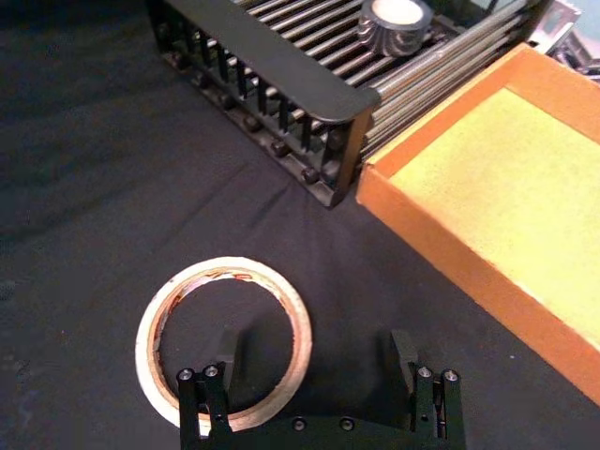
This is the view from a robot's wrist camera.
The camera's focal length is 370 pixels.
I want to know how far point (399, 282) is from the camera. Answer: Around 23.0 cm.
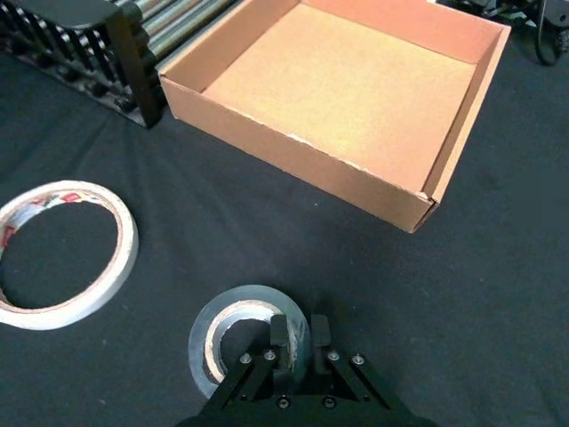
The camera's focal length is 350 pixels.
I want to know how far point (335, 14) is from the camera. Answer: Around 34.7 cm.
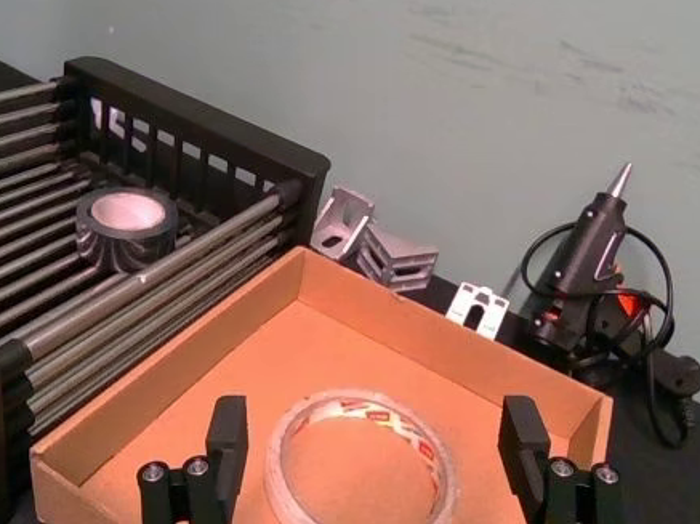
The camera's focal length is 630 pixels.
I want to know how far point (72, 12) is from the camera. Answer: Around 57.1 cm.
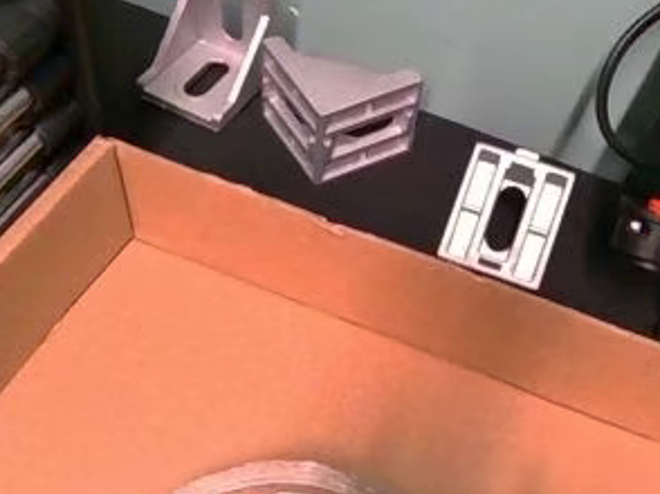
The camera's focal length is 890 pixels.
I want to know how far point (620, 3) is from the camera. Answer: Around 27.9 cm.
